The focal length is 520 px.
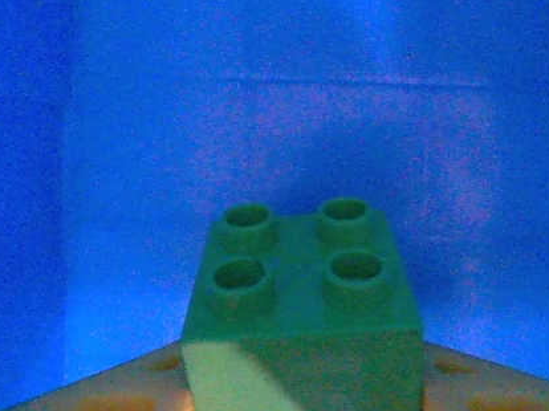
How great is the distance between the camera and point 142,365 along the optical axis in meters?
0.082

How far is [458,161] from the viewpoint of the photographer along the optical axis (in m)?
0.114

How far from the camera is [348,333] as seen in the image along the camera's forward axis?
6.8 cm

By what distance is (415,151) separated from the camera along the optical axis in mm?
115

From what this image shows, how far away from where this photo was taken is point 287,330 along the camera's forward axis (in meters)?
0.069

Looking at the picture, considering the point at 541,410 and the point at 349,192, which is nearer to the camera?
the point at 541,410

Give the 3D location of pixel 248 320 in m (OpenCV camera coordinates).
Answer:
(-0.003, 0.015, 0.071)

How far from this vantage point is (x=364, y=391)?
72 millimetres

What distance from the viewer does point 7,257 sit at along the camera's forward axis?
107 mm

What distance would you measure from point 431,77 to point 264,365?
7.5 centimetres

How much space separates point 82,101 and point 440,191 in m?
0.086

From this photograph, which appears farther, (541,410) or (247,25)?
(247,25)

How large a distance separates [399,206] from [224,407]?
6.2cm

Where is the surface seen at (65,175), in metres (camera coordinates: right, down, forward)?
(-0.049, -0.007, 0.125)

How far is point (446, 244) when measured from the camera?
0.116m

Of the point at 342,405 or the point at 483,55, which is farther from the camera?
the point at 483,55

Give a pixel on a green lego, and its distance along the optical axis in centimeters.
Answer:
(301, 308), 7.3 centimeters

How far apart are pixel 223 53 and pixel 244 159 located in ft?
0.082
